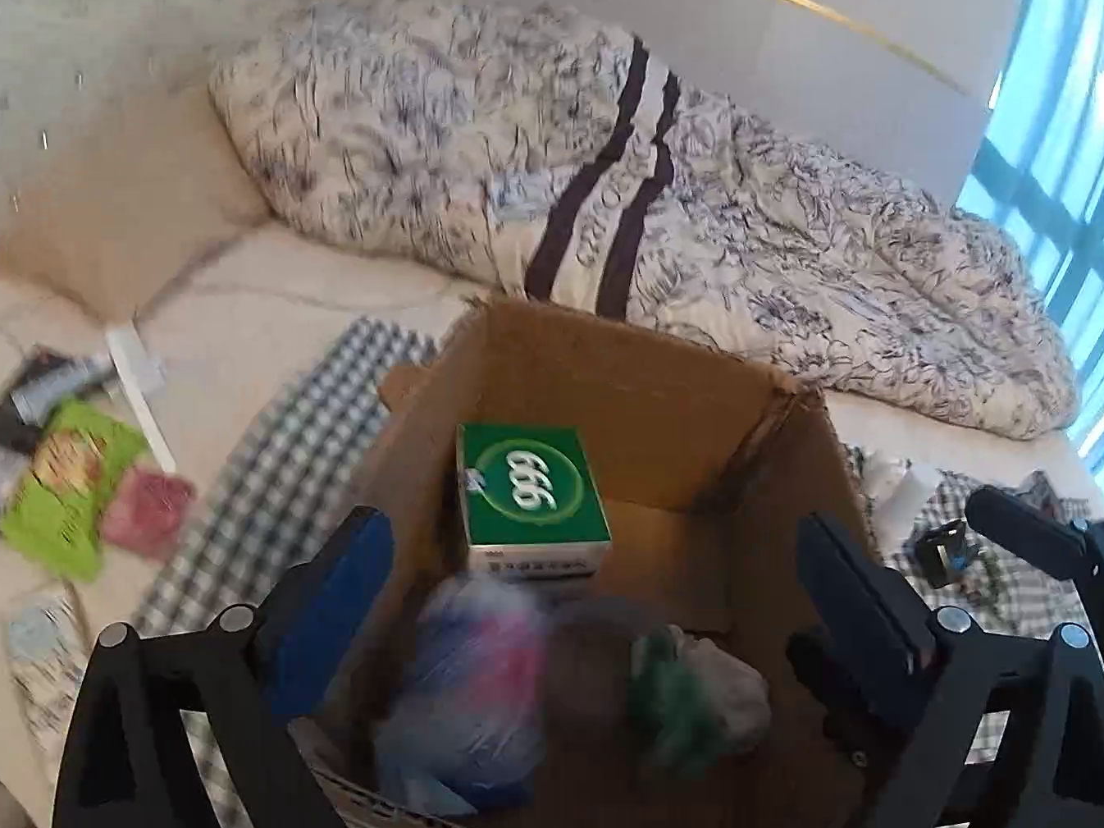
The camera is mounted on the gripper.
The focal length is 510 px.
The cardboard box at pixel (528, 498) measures 3.0 inches across.
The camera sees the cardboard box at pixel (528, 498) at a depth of 10.4 inches.
